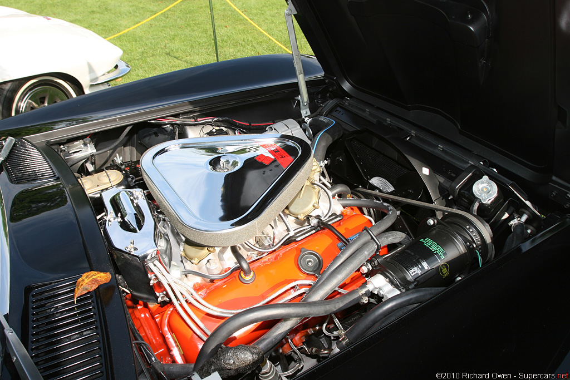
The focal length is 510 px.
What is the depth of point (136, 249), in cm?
108.3
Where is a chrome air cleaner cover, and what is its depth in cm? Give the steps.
Location: (226, 184)
Endpoints: (152, 192), (309, 172)
Apparent size = sqrt((309 - 152)^2 + (192 - 172)^2) = 158 px
Physical size ≈ 35.3 cm
Depth = focal length * physical size / apparent size = 510 * 35.3 / 158 = 113.9 cm
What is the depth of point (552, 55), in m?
0.989
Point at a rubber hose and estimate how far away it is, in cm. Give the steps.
Location: (269, 316)
Endpoints: (205, 341), (365, 289)
Apparent size = sqrt((365 - 205)^2 + (341 - 289)^2) = 168 px
Physical size ≈ 32.1 cm
Depth = focal length * physical size / apparent size = 510 * 32.1 / 168 = 97.4 cm
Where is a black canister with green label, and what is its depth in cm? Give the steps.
Location: (436, 255)
Endpoints: (372, 273), (484, 234)
Apparent size = sqrt((484 - 372)^2 + (273 - 234)^2) = 119 px
Physical size ≈ 26.6 cm
Depth = focal length * physical size / apparent size = 510 * 26.6 / 119 = 114.0 cm
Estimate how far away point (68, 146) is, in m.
1.527
